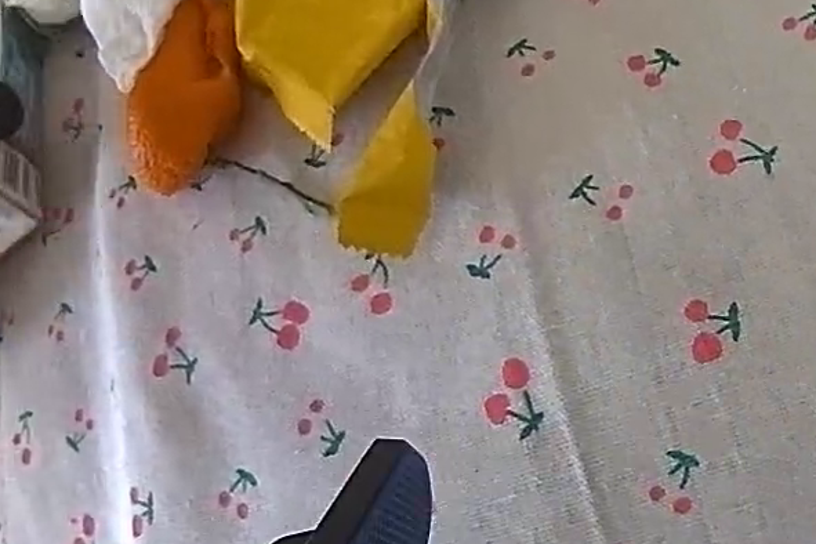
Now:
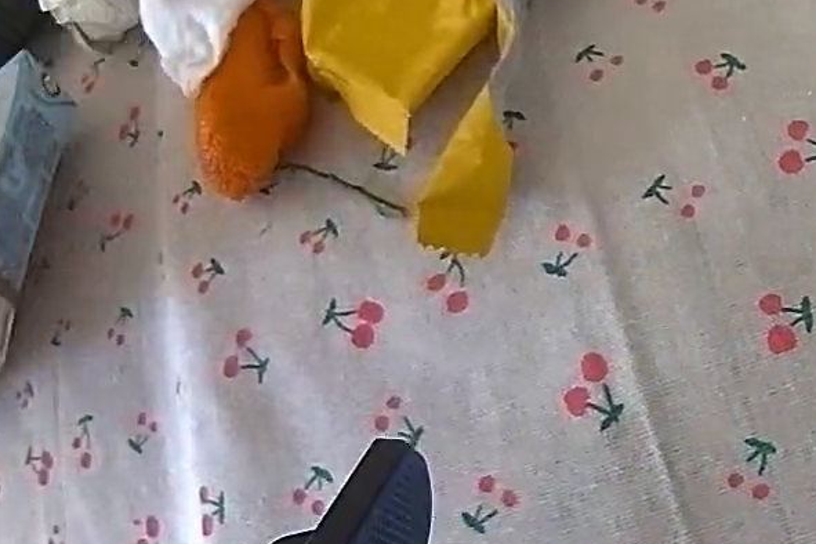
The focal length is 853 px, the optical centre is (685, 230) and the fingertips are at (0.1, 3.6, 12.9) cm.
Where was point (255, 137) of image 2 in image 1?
[184, 132]
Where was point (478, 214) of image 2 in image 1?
[402, 213]
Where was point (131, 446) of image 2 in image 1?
[69, 444]
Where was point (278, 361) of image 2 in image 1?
[205, 360]
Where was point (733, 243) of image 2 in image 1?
[660, 246]
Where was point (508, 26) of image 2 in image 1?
[437, 19]
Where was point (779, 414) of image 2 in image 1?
[703, 426]
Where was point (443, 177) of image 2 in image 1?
[366, 174]
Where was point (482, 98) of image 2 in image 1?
[407, 94]
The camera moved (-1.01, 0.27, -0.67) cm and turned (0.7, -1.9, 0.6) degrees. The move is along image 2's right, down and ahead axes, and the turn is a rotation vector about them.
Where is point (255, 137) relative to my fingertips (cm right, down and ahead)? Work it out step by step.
Match in image 1: (184, 132)
Lens distortion: too large to triangulate
Estimated depth ≈ 20.5 cm
Right of the camera ≈ -11.4 cm
Down from the camera ≈ -2.5 cm
Offset = (right, down, depth) − fingertips = (-11.4, -2.5, 20.5) − (0.1, 3.6, 12.9) = (-11.5, -6.1, 7.6) cm
Between the fingers? no
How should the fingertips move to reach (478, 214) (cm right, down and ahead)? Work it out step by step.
Match in image 1: (402, 213)
Lens distortion: too large to triangulate
Estimated depth ≈ 19.4 cm
Right of the camera = (x − centre x) × depth / focal length = (478 − 685) × 19.4 / 853 = -4.7 cm
Down from the camera = (y − centre y) × depth / focal length = (214 − 230) × 19.4 / 853 = -0.4 cm
Offset = (right, down, depth) − fingertips = (-4.7, -0.4, 19.4) − (0.1, 3.6, 12.9) = (-4.8, -4.0, 6.5) cm
Between the fingers? no
